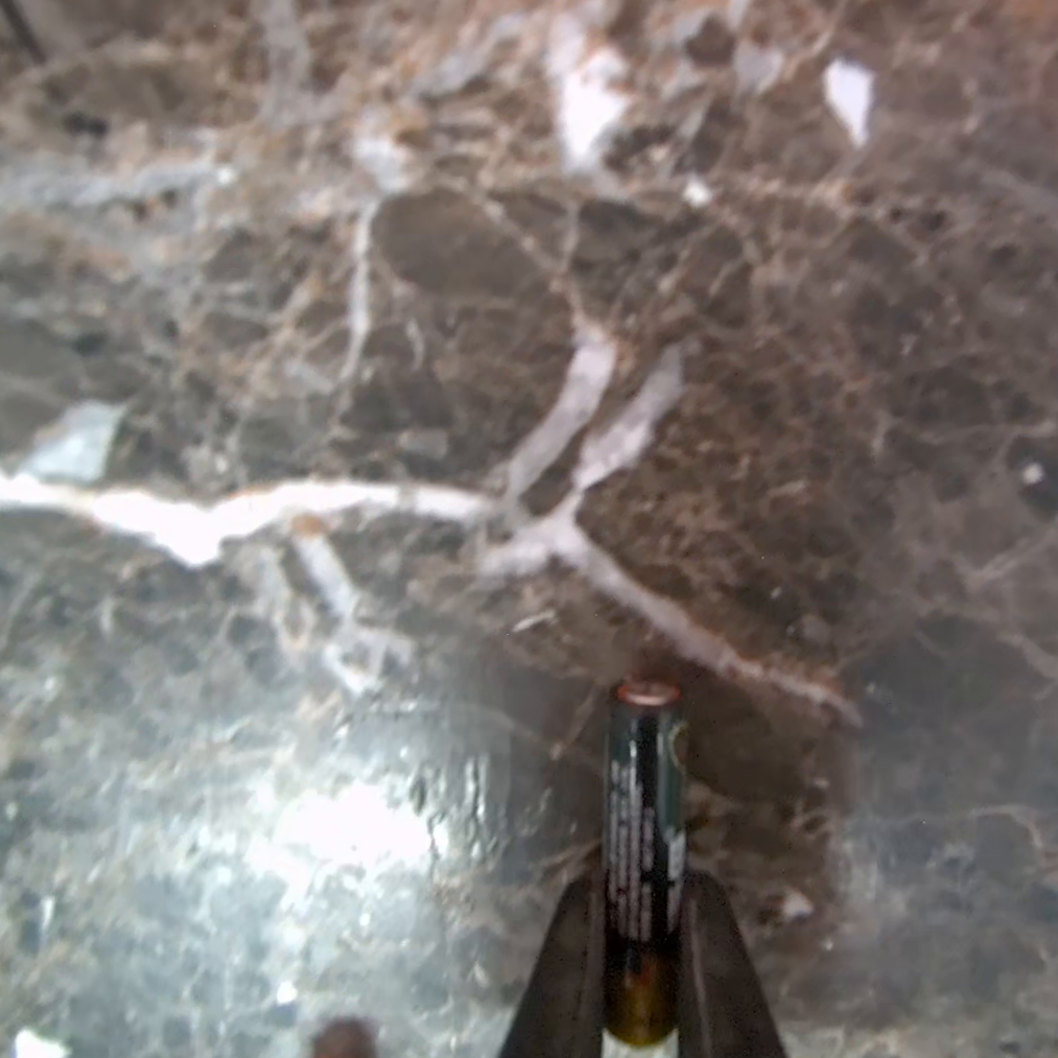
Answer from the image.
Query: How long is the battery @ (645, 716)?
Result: 4.2 centimetres.
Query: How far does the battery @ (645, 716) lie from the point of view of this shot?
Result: 8.4 centimetres.
